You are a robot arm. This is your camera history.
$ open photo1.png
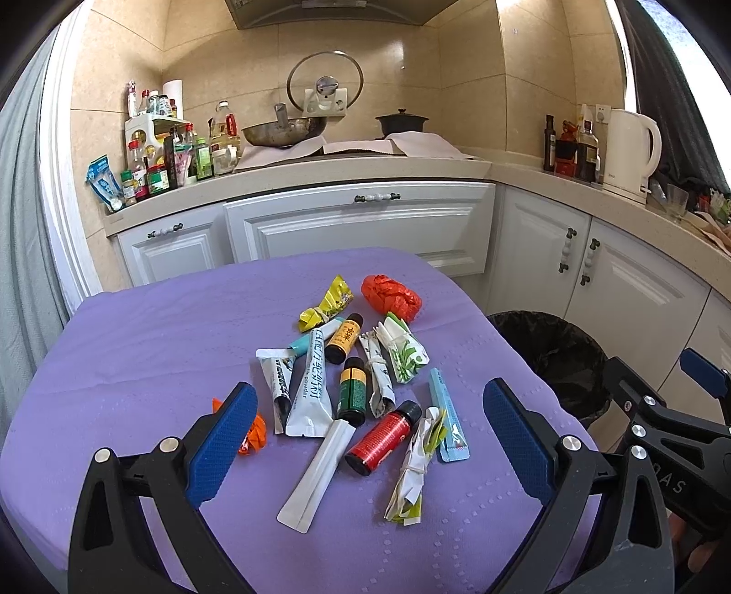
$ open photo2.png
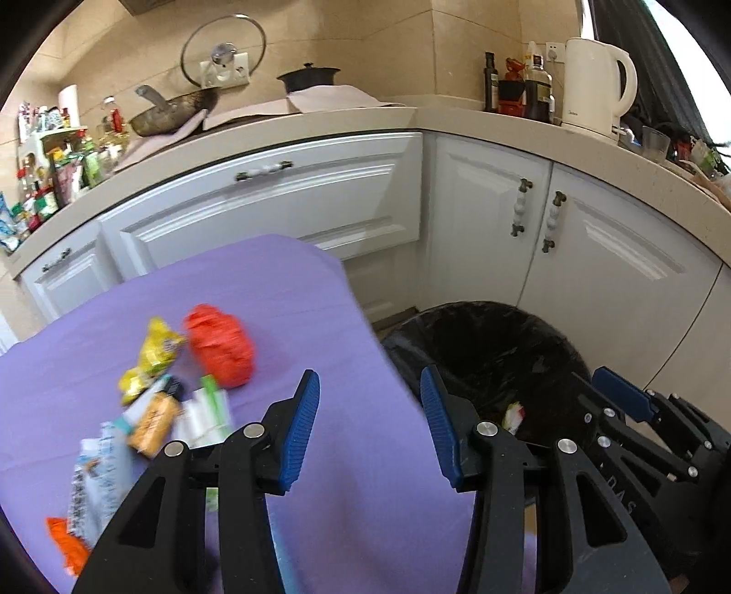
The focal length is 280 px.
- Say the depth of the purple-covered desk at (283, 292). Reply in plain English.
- That's 27.4 cm.
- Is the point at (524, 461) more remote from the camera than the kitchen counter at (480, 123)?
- No
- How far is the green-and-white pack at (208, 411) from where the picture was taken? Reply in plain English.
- Roughly 14.6 cm from the viewpoint.
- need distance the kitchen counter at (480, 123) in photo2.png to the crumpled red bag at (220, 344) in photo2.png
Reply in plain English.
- It's about 56.3 cm.
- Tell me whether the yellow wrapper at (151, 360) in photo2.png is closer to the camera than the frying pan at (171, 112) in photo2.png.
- Yes
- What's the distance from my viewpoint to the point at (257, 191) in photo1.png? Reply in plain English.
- Looks like 62.4 cm.
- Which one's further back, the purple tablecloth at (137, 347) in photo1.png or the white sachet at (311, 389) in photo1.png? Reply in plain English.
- The purple tablecloth, I'd say.
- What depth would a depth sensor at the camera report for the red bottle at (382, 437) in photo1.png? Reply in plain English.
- Estimated at 18.6 cm.
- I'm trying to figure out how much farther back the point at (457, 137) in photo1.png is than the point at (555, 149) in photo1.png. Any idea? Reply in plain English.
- The point at (457, 137) in photo1.png is farther by 29.1 cm.
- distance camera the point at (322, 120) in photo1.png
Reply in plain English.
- It's roughly 78.9 cm from the lens.
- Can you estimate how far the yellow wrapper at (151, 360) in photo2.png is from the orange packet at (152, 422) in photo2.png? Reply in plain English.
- Around 6.9 cm, point to point.
